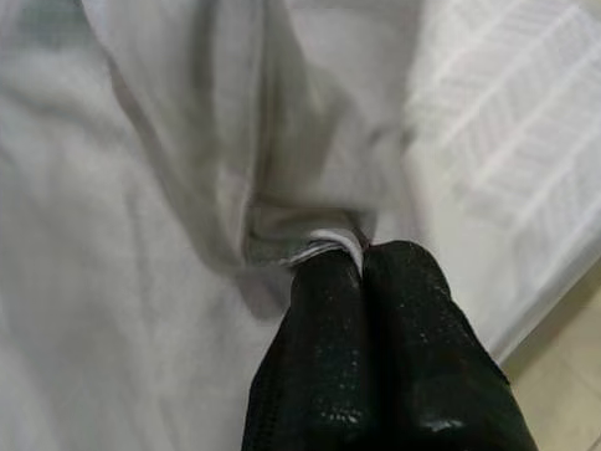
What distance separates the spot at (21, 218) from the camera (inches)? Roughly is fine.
The depth is 11 in.
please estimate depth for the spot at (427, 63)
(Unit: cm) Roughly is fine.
Roughly 33 cm from the viewpoint.
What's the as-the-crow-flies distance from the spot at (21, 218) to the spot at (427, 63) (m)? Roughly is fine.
About 0.26 m apart.
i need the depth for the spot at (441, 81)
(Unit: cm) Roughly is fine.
Maybe 32 cm.
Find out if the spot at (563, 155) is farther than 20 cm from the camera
yes
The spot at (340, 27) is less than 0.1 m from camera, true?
no
